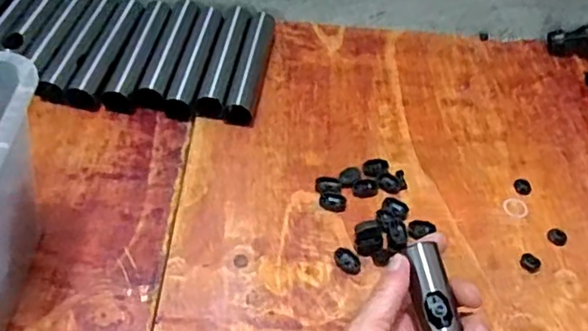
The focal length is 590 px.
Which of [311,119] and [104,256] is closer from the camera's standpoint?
[104,256]

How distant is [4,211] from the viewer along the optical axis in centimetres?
37.1

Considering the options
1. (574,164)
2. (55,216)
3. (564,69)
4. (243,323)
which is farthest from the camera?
(564,69)

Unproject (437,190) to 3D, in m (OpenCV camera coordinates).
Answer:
(0.121, 0.021, 0.502)

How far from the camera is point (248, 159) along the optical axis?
1.689 ft

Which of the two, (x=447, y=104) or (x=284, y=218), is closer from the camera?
(x=284, y=218)

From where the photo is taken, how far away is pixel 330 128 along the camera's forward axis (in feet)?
1.78

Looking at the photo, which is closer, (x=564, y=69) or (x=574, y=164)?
(x=574, y=164)

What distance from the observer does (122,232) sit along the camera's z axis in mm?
456

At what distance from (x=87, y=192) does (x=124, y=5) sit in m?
0.23

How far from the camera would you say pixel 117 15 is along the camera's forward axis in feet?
1.95

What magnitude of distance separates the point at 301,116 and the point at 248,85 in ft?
0.19

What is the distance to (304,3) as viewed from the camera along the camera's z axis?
0.63m

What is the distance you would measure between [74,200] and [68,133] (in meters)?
0.07

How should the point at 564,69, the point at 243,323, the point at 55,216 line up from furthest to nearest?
the point at 564,69, the point at 55,216, the point at 243,323

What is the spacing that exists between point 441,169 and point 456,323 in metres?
0.18

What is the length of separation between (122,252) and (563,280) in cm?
33.7

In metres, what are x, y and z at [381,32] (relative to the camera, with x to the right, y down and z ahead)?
(0.093, -0.141, 0.638)

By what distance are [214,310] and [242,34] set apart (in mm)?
286

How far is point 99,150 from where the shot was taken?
1.661 feet

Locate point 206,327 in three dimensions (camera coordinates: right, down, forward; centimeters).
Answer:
(-6.1, 11.3, 41.3)

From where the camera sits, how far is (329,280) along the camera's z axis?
1.445ft

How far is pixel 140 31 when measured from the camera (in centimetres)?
58.0
